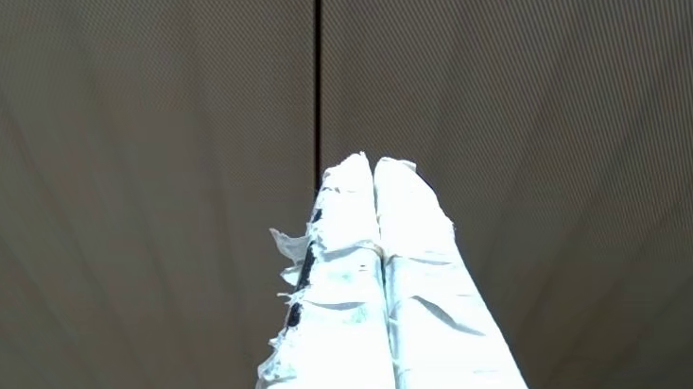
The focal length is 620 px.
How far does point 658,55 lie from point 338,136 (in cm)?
13.9

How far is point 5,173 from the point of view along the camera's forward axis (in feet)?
1.024

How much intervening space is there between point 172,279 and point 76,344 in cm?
13.6

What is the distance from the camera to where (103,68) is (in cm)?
26.2

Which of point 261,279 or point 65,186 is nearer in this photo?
point 65,186

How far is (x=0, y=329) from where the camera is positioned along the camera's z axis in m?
0.444

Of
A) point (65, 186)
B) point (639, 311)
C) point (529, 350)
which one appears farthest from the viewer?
point (529, 350)

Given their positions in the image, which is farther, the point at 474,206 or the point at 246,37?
the point at 474,206

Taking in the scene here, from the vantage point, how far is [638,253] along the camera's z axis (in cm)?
37.5

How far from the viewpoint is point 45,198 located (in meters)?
0.328

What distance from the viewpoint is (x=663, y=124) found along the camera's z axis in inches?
11.50

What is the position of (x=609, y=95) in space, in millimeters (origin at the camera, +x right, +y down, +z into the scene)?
(115, -43, 278)

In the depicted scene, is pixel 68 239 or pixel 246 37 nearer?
pixel 246 37

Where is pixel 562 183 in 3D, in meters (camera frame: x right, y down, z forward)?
(0.111, -0.005, 0.322)

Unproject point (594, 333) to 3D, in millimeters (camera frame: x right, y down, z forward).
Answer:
(182, 103, 458)

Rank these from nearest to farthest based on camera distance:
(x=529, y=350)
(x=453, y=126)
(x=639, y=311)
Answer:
(x=453, y=126) → (x=639, y=311) → (x=529, y=350)

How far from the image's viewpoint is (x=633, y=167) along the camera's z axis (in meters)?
0.315

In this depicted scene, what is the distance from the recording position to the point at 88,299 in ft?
1.345

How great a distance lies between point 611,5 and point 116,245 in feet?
0.932

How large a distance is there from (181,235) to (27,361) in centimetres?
23.7

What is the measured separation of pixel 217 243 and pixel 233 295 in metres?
0.063

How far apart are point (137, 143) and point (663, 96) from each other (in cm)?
24.1

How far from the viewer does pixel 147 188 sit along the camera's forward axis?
0.321m
